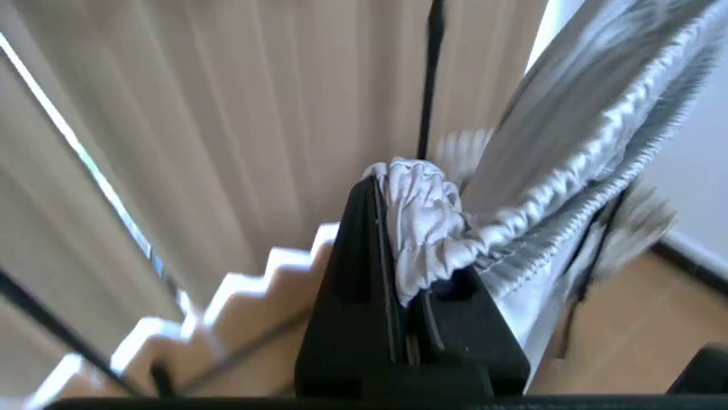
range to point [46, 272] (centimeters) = 77.7
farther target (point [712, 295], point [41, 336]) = point [712, 295]
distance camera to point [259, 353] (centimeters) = 102.6
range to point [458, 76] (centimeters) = 114.6
